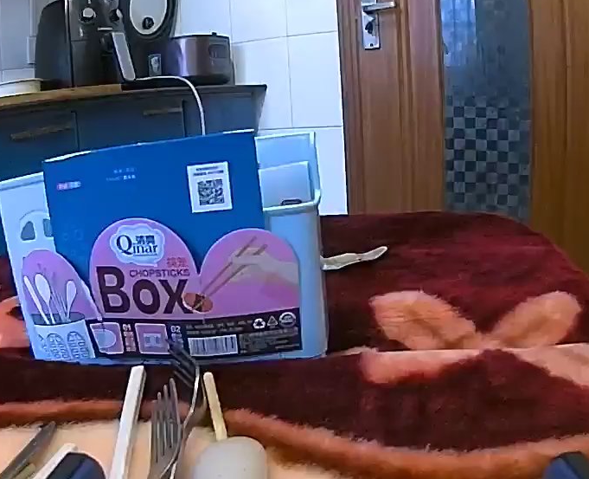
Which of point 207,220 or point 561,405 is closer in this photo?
point 561,405

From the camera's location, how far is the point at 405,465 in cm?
18.2

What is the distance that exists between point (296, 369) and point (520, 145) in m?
1.33

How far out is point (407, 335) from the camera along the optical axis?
0.32m

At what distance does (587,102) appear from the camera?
1275 millimetres

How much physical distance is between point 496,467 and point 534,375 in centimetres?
7.3

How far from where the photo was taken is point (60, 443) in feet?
0.68

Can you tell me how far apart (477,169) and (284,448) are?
1.39 metres

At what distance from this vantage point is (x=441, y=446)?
19.0cm

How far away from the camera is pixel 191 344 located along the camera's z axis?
0.902 feet

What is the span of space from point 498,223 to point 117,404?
410 mm

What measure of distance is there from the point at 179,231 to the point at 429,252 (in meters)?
0.24

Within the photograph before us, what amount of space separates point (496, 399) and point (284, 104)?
5.004 feet

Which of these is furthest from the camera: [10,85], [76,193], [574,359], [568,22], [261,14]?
[261,14]

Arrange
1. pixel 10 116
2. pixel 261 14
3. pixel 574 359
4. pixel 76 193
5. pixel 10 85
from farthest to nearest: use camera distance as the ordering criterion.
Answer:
1. pixel 261 14
2. pixel 10 85
3. pixel 10 116
4. pixel 76 193
5. pixel 574 359

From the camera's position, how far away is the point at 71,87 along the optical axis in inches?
47.38

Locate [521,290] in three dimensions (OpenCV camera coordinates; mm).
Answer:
(156, 32, 340)

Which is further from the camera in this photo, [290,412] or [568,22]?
[568,22]

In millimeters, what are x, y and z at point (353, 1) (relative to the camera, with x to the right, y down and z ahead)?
(164, -706, 1450)

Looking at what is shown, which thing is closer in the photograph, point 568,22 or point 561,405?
point 561,405

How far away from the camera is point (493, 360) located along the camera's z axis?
0.25m

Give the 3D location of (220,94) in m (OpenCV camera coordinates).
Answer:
(-0.212, -0.418, 1.482)

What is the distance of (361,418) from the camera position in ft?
0.71
